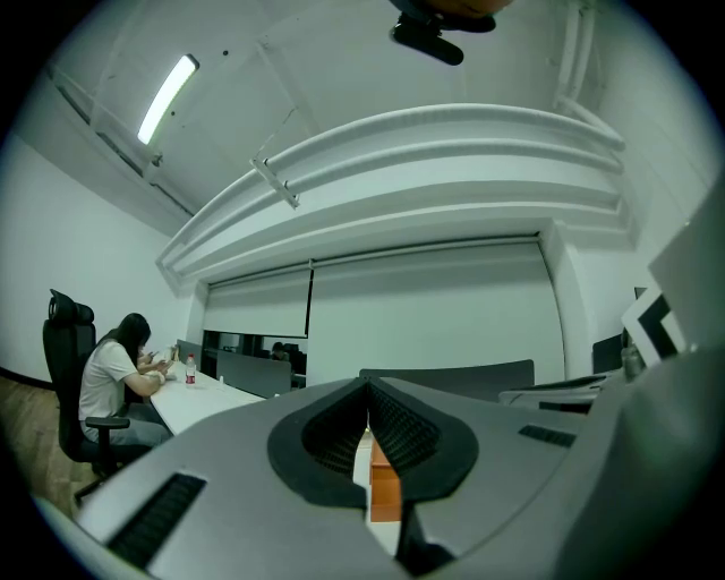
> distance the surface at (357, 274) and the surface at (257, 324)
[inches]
about 42.4 in
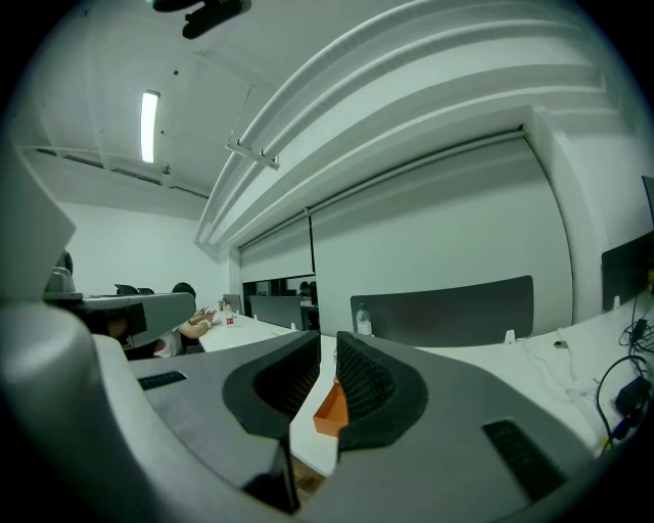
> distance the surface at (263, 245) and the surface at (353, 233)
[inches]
about 55.8 in
